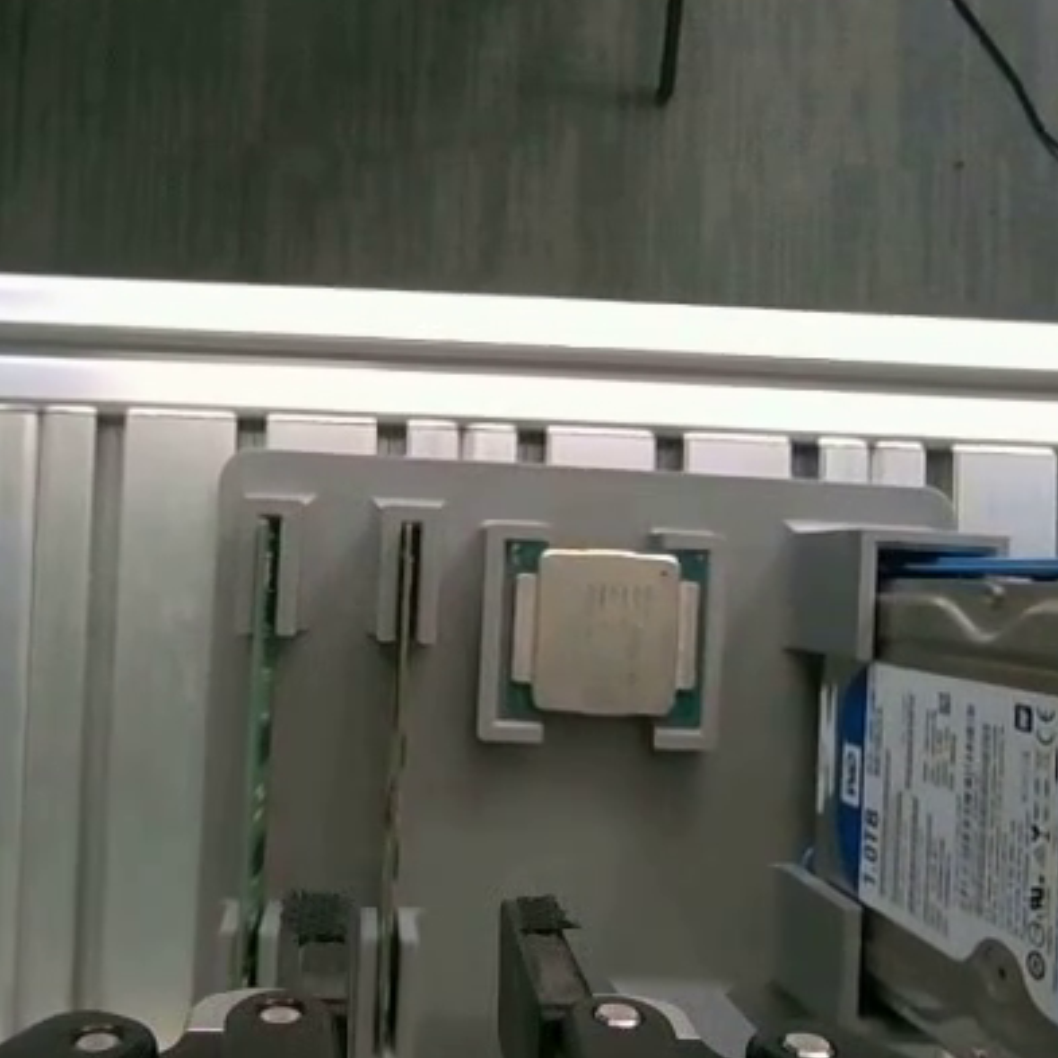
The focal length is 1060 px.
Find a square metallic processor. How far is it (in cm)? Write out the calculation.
Pixel: (607, 628)
Endpoints: (601, 715), (612, 551)
Apparent size = sqrt((612 - 601)^2 + (715 - 551)^2) = 164 px
Physical size ≈ 4.3 cm
Depth = focal length * physical size / apparent size = 1060 * 4.3 / 164 = 27.8 cm
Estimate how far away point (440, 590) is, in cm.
29.1
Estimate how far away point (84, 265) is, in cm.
113.4
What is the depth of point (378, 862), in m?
0.288
